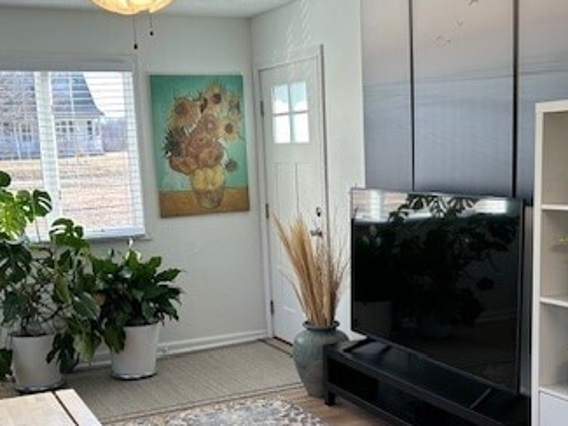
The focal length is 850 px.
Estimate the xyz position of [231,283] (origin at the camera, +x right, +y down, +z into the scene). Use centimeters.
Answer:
(-38, 52, 616)

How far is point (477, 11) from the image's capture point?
386cm

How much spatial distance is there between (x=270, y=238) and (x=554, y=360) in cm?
331

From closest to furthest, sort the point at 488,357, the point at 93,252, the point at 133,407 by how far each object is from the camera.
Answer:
the point at 488,357
the point at 133,407
the point at 93,252

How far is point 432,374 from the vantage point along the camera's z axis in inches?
155

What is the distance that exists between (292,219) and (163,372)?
1340 millimetres

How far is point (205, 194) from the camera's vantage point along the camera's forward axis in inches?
237

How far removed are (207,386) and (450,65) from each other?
237 centimetres

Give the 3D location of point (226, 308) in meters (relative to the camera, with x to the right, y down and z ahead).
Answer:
(-0.42, 0.70, 6.14)

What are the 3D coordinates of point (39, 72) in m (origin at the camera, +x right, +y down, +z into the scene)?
(-1.56, -0.89, 5.56)

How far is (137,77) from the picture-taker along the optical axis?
583cm

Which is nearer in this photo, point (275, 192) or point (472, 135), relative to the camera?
point (472, 135)

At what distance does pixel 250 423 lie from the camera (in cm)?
432

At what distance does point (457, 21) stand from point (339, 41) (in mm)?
1127

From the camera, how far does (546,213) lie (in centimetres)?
303

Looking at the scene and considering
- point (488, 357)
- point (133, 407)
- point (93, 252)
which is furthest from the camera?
point (93, 252)

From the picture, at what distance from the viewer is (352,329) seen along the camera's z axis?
4.66 m

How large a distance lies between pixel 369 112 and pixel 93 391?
2333 millimetres

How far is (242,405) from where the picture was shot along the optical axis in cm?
463

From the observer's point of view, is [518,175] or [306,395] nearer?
[518,175]

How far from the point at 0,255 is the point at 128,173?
120 cm

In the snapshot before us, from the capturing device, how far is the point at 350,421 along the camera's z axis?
4.30 metres

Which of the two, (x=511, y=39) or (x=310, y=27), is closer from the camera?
(x=511, y=39)
